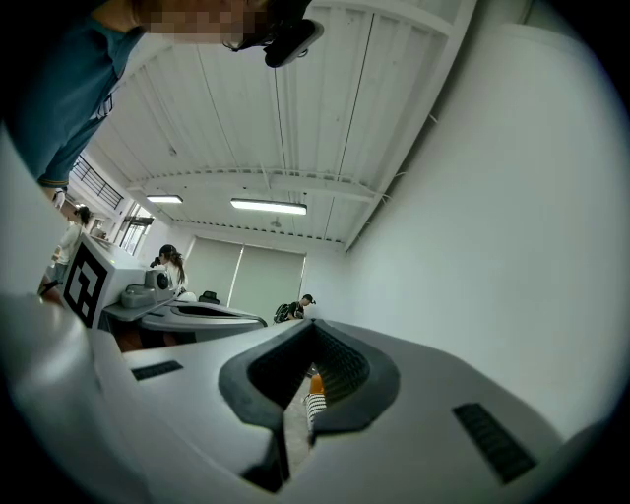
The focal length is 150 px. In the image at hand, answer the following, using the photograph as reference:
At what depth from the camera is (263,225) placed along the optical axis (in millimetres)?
3285

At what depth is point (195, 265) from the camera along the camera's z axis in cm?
335.6

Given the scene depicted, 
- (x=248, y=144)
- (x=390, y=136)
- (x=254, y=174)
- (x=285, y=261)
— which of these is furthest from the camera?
(x=285, y=261)

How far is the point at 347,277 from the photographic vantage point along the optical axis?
3.28m

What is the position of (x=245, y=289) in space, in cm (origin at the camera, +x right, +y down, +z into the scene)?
(-167.3, 97.3, 323.8)

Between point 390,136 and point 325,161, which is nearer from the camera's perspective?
point 390,136

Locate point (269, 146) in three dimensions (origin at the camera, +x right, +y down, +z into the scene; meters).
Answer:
(-0.545, -1.179, 1.469)

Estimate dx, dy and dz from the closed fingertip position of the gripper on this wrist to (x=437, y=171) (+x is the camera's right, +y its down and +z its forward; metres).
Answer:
(0.917, -0.633, 0.754)

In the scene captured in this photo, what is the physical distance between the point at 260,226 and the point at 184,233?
2581 mm

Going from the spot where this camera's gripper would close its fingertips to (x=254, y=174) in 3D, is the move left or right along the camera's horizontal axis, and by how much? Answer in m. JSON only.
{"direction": "left", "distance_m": 0.855}

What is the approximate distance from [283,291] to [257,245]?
130.0 centimetres

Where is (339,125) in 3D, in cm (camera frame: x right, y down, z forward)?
(21.7, -119.3, 118.8)

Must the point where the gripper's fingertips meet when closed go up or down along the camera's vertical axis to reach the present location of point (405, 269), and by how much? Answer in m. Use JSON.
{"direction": "down", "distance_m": 0.137}

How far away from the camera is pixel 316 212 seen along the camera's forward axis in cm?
257.6

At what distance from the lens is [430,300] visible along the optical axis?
2.787 feet

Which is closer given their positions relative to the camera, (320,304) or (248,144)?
(248,144)

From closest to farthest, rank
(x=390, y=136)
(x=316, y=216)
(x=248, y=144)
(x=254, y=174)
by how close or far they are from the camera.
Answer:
(x=390, y=136) < (x=248, y=144) < (x=254, y=174) < (x=316, y=216)

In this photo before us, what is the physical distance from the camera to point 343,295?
310.9 cm

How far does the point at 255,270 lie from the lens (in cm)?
341.7

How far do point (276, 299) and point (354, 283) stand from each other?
176.8 centimetres

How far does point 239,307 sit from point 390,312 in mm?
3145

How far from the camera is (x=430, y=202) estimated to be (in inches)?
37.69

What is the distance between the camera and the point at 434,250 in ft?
2.92

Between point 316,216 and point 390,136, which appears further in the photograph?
point 316,216

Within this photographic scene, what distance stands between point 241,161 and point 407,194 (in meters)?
2.03

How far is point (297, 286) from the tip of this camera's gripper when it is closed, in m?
3.33

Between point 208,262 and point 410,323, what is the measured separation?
4358 mm
